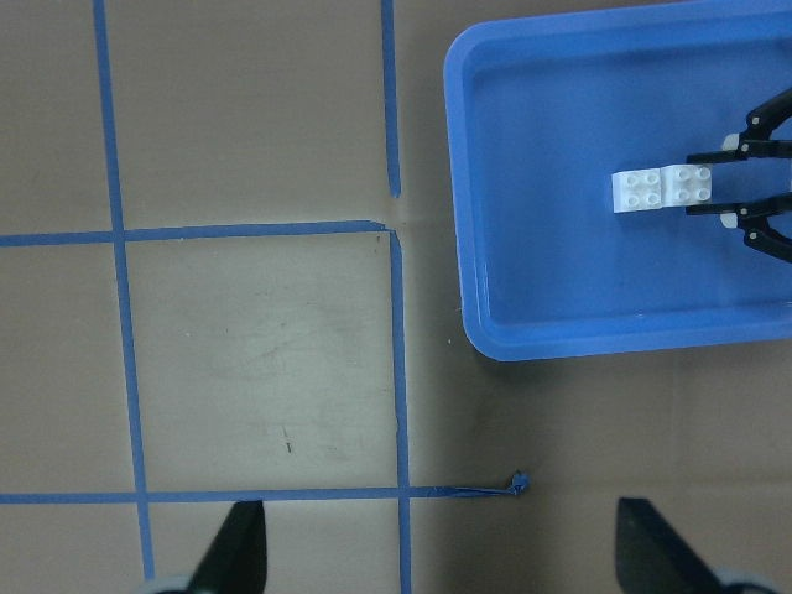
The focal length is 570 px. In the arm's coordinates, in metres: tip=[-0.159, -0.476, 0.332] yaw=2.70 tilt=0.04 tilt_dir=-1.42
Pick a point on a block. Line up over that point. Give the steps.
Block: pixel (636, 188)
Where the gripper would land: (426, 335)
Gap right in the picture ≈ 0.170 m
Gap up in the picture ≈ 0.119 m
Picture right, in the arm's axes = (cos(yaw), sin(yaw)) = (cos(2.70), sin(2.70)) = (-0.904, 0.427)
Picture up, in the arm's axes = (-sin(yaw), cos(yaw)) = (-0.427, -0.904)
Move = gap right * picture right + gap up * picture up = 0.170 * (-0.904, 0.427) + 0.119 * (-0.427, -0.904) = (-0.204, -0.035) m
Goal = tip + move = (-0.159, -0.476) + (-0.204, -0.035) = (-0.363, -0.511) m
Distance to move = sqrt((-0.204)^2 + (-0.035)^2) = 0.207 m
Lined up before moving (within 0.02 m)? 0.207 >= 0.02, so no
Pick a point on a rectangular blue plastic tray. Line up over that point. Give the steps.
Rectangular blue plastic tray: pixel (562, 102)
Where the gripper would land: (426, 335)
Gap right in the picture ≈ 0.116 m
Gap up in the picture ≈ 0.193 m
Picture right, in the arm's axes = (cos(yaw), sin(yaw)) = (cos(2.70), sin(2.70)) = (-0.904, 0.427)
Picture up, in the arm's axes = (-sin(yaw), cos(yaw)) = (-0.427, -0.904)
Move = gap right * picture right + gap up * picture up = 0.116 * (-0.904, 0.427) + 0.193 * (-0.427, -0.904) = (-0.187, -0.125) m
Goal = tip + move = (-0.159, -0.476) + (-0.187, -0.125) = (-0.346, -0.601) m
Distance to move = sqrt((-0.187)^2 + (-0.125)^2) = 0.225 m
Lined up before moving (within 0.02 m)? 0.225 >= 0.02, so no
